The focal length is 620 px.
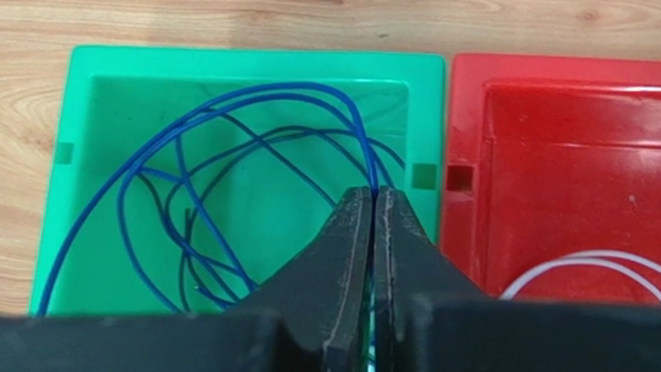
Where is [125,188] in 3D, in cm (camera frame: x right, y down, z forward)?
(-6.9, 0.1, 21.5)

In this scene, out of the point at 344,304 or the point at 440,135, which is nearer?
the point at 344,304

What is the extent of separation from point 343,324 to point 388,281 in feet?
0.055

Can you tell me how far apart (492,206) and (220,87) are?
0.360 feet

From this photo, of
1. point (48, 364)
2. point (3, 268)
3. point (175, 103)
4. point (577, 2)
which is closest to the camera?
point (48, 364)

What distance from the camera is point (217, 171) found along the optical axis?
0.264 m

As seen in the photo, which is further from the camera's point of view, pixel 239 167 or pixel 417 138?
pixel 239 167

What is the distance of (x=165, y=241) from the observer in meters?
0.243

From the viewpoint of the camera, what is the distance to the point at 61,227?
0.194 meters

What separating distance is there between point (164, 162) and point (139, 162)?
0.82 inches

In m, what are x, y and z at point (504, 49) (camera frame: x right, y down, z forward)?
(0.070, -0.055, 0.243)

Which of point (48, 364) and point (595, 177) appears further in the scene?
point (595, 177)

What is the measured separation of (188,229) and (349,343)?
0.645ft

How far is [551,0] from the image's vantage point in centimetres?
24.0

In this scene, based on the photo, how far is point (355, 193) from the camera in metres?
0.144

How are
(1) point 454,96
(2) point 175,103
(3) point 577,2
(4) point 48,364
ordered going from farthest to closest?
(3) point 577,2 → (2) point 175,103 → (1) point 454,96 → (4) point 48,364

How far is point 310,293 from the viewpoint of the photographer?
0.089m

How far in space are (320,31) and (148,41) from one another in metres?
0.082

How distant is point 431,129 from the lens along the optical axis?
168 mm

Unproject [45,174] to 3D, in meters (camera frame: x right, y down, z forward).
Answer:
(-0.129, -0.006, 0.292)

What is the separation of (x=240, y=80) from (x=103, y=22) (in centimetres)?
14.2

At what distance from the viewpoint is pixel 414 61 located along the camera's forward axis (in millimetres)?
171

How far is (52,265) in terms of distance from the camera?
7.59 inches
